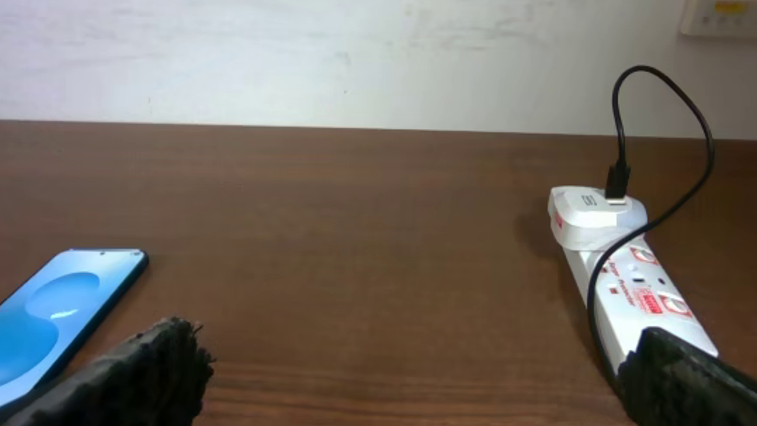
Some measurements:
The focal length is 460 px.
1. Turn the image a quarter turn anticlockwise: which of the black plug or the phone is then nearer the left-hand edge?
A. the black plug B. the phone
A. the black plug
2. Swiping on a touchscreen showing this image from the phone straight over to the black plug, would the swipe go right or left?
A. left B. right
B. right
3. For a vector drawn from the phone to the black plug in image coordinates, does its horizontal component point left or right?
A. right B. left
A. right
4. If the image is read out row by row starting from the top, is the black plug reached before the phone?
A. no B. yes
B. yes
